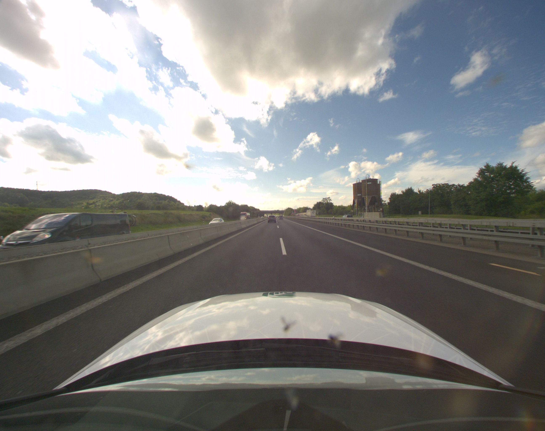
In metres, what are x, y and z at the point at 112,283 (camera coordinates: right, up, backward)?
(-3.84, -1.60, -4.78)

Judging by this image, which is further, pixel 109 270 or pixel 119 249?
pixel 119 249

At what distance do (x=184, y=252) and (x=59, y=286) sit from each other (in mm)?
5961

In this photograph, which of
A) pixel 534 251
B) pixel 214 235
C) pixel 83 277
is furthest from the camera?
pixel 214 235

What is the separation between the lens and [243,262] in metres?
6.75

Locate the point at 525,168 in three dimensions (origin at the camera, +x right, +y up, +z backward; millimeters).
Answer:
(49918, 9148, -40888)

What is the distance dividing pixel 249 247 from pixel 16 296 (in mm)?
7173

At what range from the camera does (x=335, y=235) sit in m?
14.8

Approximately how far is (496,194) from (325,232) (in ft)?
160

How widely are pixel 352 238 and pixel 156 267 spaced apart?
10792 mm

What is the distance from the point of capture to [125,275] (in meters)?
5.44

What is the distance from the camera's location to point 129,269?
228 inches

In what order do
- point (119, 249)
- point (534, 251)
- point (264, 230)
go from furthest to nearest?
1. point (264, 230)
2. point (534, 251)
3. point (119, 249)

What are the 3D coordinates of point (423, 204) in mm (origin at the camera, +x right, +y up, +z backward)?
(49727, 3153, -68954)

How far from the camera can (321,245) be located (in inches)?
401

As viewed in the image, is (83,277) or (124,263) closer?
(83,277)

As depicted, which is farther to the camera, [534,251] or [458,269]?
[534,251]

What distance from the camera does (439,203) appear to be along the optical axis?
6322 cm

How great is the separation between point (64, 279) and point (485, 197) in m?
64.0

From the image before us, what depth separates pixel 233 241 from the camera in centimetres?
1259

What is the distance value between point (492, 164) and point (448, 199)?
14.5m

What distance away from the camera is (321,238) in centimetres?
1307

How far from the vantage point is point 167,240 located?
8310 mm
